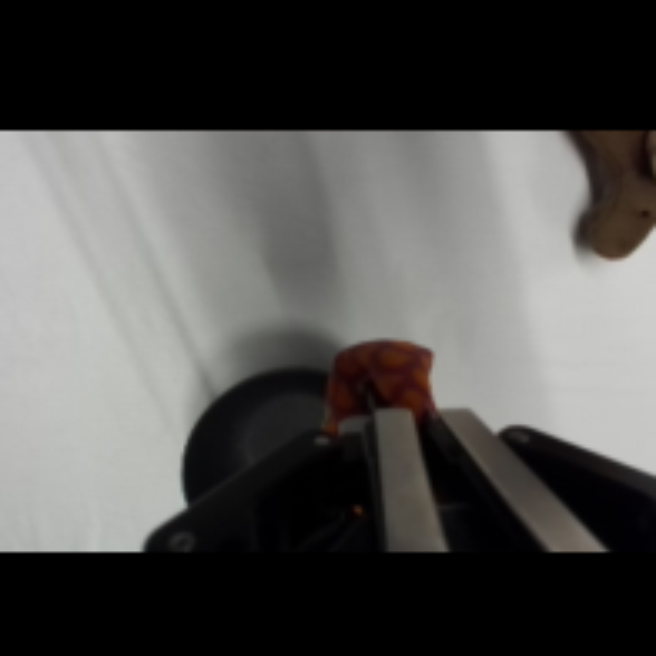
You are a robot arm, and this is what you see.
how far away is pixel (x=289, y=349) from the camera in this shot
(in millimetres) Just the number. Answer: 347
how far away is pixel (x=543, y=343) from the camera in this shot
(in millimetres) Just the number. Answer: 365
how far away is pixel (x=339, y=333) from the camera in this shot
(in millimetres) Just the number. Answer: 348
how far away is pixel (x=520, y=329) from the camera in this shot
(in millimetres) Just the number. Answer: 361
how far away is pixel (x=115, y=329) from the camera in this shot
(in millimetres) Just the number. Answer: 330
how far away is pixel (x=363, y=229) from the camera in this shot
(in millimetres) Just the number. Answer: 335
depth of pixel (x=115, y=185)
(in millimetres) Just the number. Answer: 312
